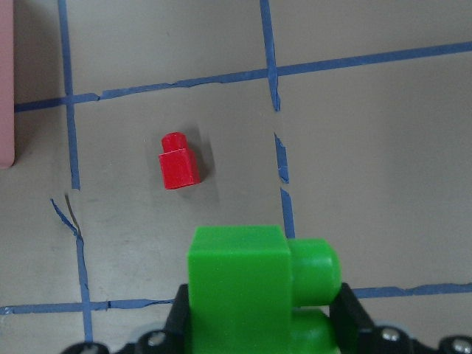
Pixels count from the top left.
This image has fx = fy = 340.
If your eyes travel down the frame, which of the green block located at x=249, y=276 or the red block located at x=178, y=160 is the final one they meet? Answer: The green block.
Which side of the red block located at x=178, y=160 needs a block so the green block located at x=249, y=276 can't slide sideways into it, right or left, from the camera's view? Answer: Right.
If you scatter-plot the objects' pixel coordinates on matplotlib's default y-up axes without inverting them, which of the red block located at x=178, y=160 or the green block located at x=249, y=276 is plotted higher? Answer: The green block.
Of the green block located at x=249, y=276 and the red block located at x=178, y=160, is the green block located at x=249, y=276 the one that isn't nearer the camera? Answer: No.
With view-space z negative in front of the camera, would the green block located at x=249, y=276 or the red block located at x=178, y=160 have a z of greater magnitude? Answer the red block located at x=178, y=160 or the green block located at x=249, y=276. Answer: The red block.
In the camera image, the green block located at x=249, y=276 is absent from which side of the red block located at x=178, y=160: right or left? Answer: Left.
